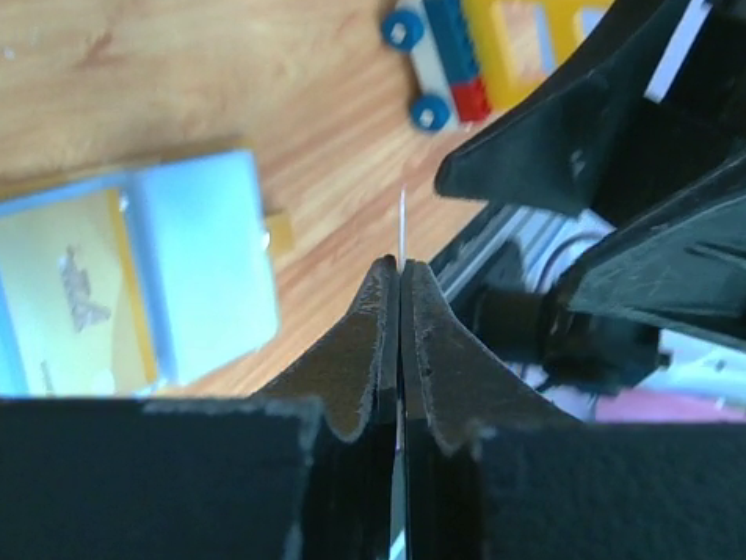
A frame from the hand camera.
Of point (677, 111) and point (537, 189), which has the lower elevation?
point (537, 189)
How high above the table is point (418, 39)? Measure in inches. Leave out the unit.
0.9
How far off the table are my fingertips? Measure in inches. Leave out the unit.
6.8
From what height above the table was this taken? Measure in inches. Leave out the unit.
9.9
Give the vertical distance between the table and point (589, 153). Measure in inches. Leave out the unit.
7.1
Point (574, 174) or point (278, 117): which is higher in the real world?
point (574, 174)
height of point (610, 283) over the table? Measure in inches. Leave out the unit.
8.1
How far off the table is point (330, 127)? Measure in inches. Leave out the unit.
0.0
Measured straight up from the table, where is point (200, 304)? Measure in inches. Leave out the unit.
0.7
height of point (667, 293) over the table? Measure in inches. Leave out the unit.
8.5
